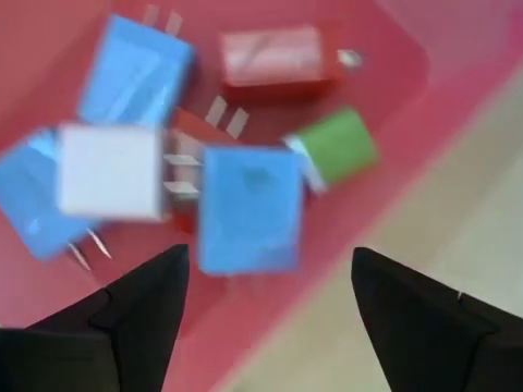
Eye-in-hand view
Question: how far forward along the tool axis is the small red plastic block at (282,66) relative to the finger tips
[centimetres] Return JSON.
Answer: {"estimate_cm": 8}

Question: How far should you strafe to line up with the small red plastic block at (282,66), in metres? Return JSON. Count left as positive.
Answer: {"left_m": -0.01}

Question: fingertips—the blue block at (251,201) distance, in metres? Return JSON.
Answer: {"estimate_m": 0.05}

